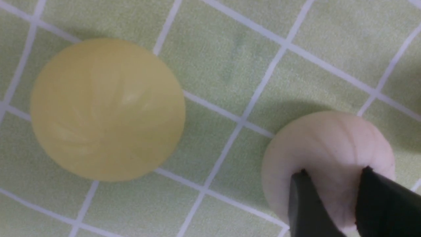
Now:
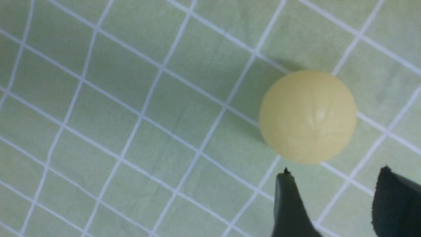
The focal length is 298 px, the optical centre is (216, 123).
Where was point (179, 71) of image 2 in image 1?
out of view
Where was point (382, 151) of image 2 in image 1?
[240, 148]
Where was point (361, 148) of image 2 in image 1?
[214, 147]
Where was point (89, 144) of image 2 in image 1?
out of view
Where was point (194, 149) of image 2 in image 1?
out of view
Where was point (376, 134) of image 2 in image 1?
[229, 126]
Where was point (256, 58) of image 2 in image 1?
[38, 28]
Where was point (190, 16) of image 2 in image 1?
out of view
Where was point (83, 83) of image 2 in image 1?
out of view
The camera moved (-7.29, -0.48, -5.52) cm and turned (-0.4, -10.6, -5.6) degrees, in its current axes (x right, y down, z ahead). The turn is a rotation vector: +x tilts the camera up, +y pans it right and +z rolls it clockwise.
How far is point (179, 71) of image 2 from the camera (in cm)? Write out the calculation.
Same point in image 1: out of view, so can't triangulate
Estimated depth ≈ 20.5 cm
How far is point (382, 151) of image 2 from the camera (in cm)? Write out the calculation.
Same point in image 1: (240, 148)
Lens distortion: small
Without the rotation = (240, 148) rotated by (0.4, 10.6, 5.6) degrees = (294, 152)
Shift in x = 294 − 382 = -88 px
Pixels from centre = 294 − 216 = 78 px
Depth = (focal length × move right − pixels from centre × move ahead) ÷ shift = (298 × (-7.29) − 78 × (-5.52)) ÷ (-88) = (-2172.42 − (-430.56)) ÷ (-88) = -1741.86 ÷ (-88) = 19.8 cm
